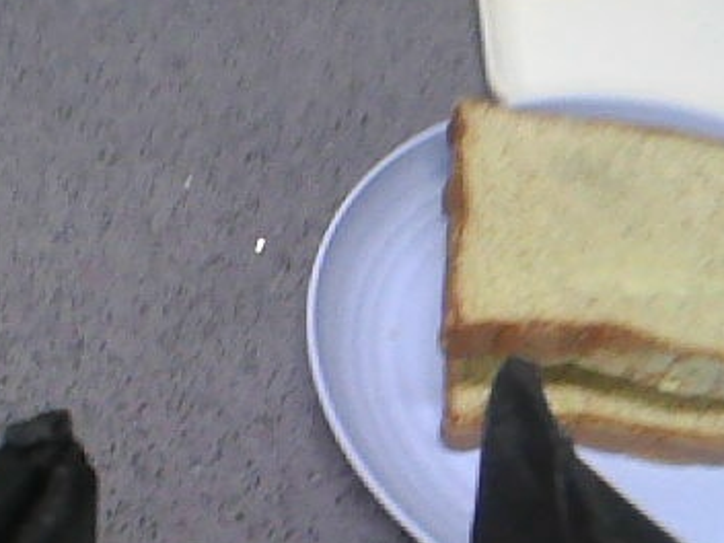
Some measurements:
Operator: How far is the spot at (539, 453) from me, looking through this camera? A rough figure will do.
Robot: Roughly 11cm
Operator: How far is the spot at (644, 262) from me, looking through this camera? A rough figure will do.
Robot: Roughly 33cm
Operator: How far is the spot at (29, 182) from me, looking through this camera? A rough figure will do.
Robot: Roughly 43cm
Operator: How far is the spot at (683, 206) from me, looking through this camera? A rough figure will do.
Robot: Roughly 35cm
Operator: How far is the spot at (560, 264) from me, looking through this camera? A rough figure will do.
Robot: Roughly 32cm
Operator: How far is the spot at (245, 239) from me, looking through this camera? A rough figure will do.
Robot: Roughly 41cm
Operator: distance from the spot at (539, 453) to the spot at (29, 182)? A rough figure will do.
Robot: Roughly 37cm
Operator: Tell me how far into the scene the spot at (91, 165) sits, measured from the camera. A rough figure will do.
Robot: Roughly 44cm
